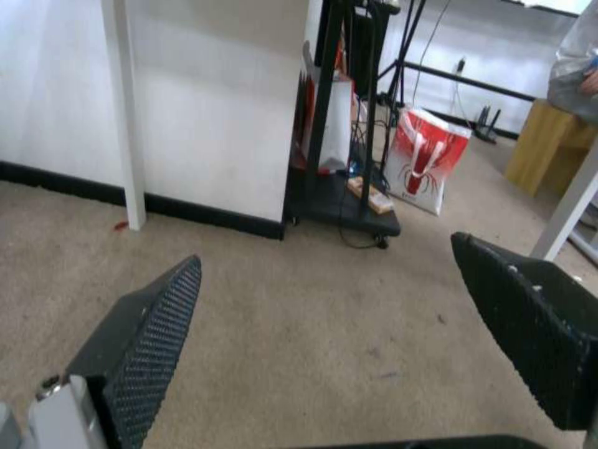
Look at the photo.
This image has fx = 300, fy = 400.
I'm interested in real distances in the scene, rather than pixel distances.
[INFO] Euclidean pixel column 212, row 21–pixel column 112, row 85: 26 centimetres.
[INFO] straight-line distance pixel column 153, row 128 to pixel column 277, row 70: 37 centimetres.
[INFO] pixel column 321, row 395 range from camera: 63 centimetres.
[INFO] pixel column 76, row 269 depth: 73 centimetres.
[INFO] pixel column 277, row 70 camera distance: 78 centimetres.
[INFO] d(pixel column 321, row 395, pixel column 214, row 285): 34 centimetres.
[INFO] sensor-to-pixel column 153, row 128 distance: 84 centimetres.
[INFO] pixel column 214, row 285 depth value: 78 centimetres.
